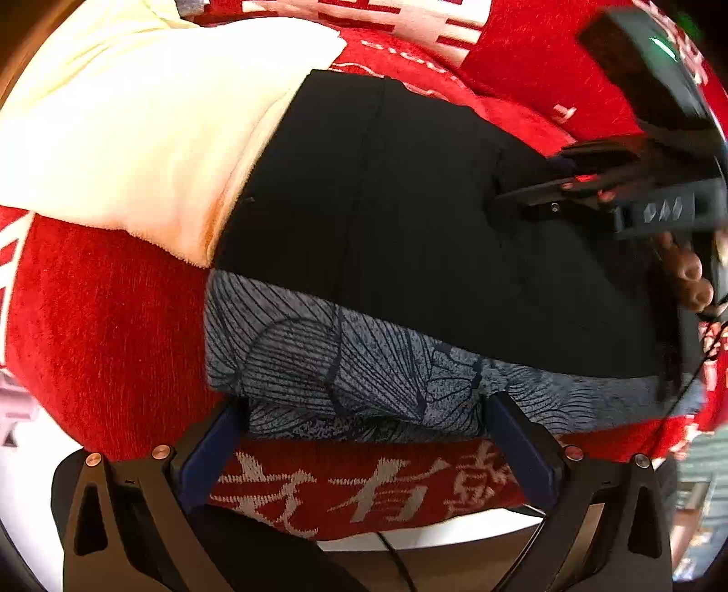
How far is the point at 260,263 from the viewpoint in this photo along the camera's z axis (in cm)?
9.5

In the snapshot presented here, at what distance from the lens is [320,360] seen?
0.097 meters

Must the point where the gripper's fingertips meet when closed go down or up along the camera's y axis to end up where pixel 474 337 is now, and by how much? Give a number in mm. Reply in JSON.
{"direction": "up", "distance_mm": 23}

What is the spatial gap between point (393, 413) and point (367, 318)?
38mm

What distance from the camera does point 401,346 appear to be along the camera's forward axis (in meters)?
0.104

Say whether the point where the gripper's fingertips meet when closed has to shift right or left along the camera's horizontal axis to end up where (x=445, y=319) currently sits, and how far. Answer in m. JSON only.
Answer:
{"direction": "right", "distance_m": 0.032}

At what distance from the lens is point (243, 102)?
5.05 inches

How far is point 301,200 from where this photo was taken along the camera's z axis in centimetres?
10.4

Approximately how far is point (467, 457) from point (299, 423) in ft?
0.322

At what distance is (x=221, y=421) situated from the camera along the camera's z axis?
0.264 ft

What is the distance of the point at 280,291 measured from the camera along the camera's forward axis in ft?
0.311

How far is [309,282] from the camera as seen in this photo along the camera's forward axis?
0.098 m

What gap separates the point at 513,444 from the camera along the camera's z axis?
0.260 feet

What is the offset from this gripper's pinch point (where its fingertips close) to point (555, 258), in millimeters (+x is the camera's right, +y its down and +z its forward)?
(115, -66, 10)

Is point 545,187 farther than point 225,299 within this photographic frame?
Yes

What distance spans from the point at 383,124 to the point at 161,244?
5.27 inches

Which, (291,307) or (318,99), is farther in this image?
(318,99)

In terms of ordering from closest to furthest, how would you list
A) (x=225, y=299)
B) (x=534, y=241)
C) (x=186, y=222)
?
(x=225, y=299), (x=186, y=222), (x=534, y=241)

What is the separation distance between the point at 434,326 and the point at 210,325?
0.282 ft

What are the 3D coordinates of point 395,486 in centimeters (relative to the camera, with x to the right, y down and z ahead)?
(1.5, 9.1, 12.6)

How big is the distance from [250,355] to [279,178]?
0.242 ft

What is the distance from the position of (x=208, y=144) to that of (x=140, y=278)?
81 mm

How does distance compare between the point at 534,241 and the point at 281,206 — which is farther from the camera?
the point at 534,241

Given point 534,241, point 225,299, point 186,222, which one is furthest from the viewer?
point 534,241

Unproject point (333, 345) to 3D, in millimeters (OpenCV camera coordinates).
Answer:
(-11, 12, 98)

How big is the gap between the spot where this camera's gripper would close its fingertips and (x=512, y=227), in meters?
0.113

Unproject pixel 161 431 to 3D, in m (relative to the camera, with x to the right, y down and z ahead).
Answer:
(-0.099, 0.059, 0.101)
